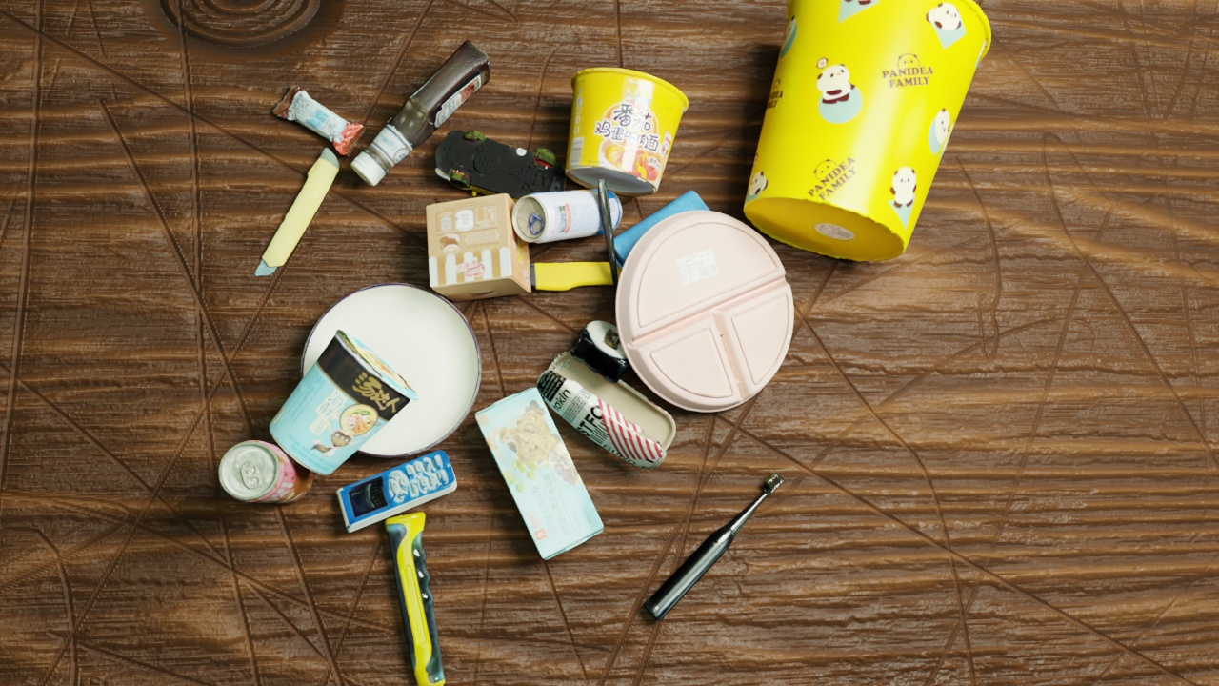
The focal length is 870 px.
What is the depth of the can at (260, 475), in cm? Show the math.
Edge pixels: (217, 472), (315, 475)
Actual size parallel to the image plane ≈ 9.8 cm
Apparent size = √((315 - 217)² + (475 - 472)²) = 98 px
Distance from the camera = focal length × actual size / apparent size = 870 × 9.8 / 98 = 87.0 cm
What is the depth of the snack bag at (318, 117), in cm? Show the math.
Edge pixels: (282, 97), (355, 143)
Actual size parallel to the image plane ≈ 10.0 cm
Apparent size = √((355 - 282)² + (143 - 97)²) = 86 px
Distance from the camera = focal length × actual size / apparent size = 870 × 10.0 / 86 = 101.2 cm
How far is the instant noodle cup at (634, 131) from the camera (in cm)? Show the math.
Edge pixels: (626, 68), (626, 195)
Actual size parallel to the image plane ≈ 14.4 cm
Apparent size = 195 - 68 = 127 px
Distance from the camera = focal length × actual size / apparent size = 870 × 14.4 / 127 = 98.6 cm
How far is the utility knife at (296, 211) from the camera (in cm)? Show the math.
Edge pixels: (333, 152), (267, 275)
Actual size parallel to the image plane ≈ 16.0 cm
Apparent size = √((333 - 267)² + (275 - 152)²) = 140 px
Distance from the camera = focal length × actual size / apparent size = 870 × 16.0 / 140 = 99.4 cm
